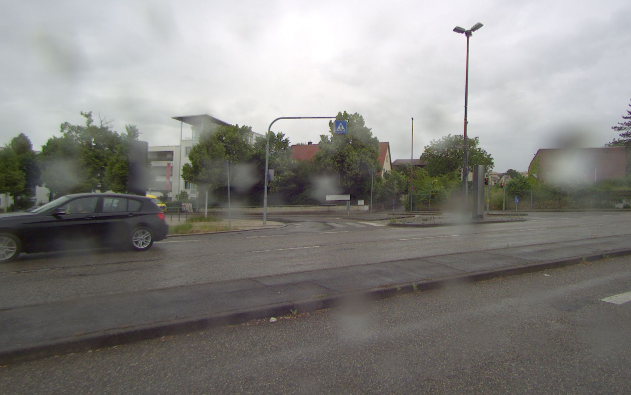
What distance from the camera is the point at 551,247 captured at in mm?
8936

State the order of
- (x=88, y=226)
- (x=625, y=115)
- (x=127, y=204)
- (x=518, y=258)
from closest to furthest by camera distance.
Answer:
(x=518, y=258)
(x=88, y=226)
(x=127, y=204)
(x=625, y=115)

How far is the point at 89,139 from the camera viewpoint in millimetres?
57898

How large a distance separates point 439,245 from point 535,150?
75.6 m

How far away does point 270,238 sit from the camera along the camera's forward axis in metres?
11.7

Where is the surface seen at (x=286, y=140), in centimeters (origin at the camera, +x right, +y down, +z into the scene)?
(-539, -1028, 6962)

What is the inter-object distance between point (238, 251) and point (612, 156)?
8079 cm

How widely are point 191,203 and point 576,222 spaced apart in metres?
48.8

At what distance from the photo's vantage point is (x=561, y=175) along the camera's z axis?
129 feet

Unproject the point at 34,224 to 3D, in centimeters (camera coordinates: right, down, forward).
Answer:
(-596, 55, 793)

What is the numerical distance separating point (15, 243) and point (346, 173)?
119 feet

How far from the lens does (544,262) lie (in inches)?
296

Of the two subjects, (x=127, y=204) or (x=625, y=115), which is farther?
(x=625, y=115)

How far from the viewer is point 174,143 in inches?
3012

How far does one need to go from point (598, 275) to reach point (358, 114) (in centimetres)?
3819

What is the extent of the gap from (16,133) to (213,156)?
197 feet

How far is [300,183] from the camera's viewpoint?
160 ft

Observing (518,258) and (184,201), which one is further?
(184,201)

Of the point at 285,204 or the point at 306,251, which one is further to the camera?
the point at 285,204

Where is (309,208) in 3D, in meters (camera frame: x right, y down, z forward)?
(-0.84, 1.28, 46.81)

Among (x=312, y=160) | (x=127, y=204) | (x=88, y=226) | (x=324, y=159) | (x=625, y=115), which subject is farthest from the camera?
(x=625, y=115)

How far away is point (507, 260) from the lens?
729cm

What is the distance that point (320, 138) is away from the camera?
45.2 m
